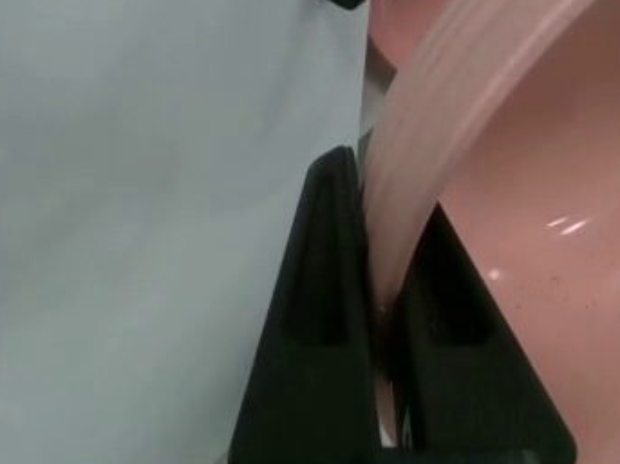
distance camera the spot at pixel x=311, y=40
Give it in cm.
25.2cm.
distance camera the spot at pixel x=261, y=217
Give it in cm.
31.3cm.
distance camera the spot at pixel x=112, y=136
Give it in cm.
19.5cm.
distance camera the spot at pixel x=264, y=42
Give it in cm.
22.7cm.
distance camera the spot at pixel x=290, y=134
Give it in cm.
28.6cm.
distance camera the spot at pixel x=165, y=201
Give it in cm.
23.8cm.
